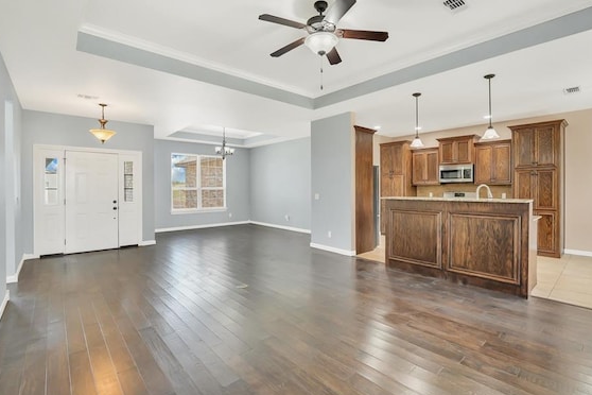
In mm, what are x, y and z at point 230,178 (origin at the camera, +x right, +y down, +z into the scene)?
(-2287, -665, 10662)

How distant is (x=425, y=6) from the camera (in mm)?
2846

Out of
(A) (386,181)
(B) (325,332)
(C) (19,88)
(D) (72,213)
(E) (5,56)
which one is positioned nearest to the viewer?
(B) (325,332)

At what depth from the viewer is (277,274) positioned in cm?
468

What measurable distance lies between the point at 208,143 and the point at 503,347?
9.31 metres

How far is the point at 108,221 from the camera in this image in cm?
666

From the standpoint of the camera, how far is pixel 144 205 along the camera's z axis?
710 centimetres

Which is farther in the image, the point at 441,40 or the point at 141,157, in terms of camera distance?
the point at 141,157

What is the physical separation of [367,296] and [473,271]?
1.57 m

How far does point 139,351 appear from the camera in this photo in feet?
8.20

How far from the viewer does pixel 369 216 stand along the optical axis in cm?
627

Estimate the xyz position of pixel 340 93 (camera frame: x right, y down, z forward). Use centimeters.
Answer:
(78, -181, 517)

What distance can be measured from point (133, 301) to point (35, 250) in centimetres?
379

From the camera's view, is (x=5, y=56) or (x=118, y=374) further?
(x=5, y=56)

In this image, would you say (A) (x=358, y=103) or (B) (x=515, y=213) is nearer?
(B) (x=515, y=213)

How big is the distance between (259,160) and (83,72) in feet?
22.9

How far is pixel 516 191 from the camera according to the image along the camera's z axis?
19.6 feet

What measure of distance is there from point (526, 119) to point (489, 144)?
85 centimetres

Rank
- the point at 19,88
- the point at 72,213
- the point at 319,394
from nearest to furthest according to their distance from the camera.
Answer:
the point at 319,394, the point at 19,88, the point at 72,213

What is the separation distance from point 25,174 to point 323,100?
18.7ft

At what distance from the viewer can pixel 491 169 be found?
21.7ft

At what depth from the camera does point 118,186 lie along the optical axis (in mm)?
6753

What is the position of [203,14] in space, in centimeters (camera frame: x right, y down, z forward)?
(-93, -185, 303)
